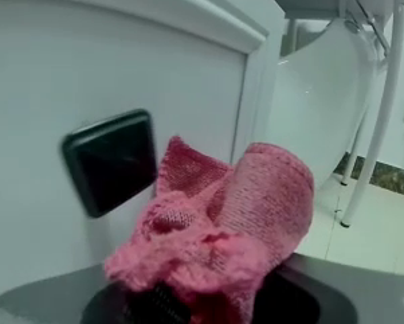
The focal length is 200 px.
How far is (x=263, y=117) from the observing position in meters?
0.166

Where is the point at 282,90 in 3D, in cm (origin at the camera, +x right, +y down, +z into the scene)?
(21.4, -18.7, 49.5)

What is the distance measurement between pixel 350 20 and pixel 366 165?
41.6 centimetres

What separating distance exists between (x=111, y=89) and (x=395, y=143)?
1122 mm

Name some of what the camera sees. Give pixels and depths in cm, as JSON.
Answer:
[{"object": "knob", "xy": [109, 163], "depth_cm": 5.9}, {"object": "cloth", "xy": [220, 235], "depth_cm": 7.0}]

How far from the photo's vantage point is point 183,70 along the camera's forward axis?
3.47 inches

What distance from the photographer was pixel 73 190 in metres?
0.066

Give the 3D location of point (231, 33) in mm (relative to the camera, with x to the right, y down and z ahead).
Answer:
(16, -72, 99)

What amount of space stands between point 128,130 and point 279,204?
63 mm

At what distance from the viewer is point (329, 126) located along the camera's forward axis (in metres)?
0.497

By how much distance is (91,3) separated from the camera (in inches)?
1.83

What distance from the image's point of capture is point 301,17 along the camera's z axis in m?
0.701

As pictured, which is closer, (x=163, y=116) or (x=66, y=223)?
(x=66, y=223)

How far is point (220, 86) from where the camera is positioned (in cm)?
11.6

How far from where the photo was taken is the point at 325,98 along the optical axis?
47.2cm

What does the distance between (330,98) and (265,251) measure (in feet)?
1.793

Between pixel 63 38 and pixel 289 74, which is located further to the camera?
pixel 289 74
